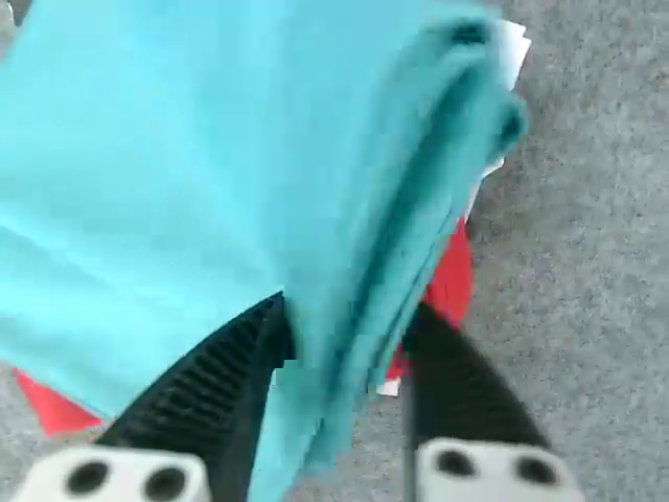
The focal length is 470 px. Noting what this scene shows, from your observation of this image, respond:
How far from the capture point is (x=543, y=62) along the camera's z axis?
0.215 m

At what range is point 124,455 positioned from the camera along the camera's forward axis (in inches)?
3.03

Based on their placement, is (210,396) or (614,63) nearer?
(210,396)

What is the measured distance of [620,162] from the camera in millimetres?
228

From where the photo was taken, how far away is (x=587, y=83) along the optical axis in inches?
8.59

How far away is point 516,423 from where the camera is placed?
0.085 m

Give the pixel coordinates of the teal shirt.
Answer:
(210,157)

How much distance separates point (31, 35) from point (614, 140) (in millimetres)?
246

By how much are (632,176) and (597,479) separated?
17.1 cm

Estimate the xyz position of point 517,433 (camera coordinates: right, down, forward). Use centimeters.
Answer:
(3.3, 3.3, 8.3)

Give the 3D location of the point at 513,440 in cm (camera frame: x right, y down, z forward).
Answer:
(3.2, 3.4, 8.2)

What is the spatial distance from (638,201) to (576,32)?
0.283ft

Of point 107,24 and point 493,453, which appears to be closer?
point 493,453

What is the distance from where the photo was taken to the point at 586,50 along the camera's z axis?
0.215m

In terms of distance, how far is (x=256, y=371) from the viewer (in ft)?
0.338

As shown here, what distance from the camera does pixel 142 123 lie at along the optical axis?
0.524ft

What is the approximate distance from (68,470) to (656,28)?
270 millimetres
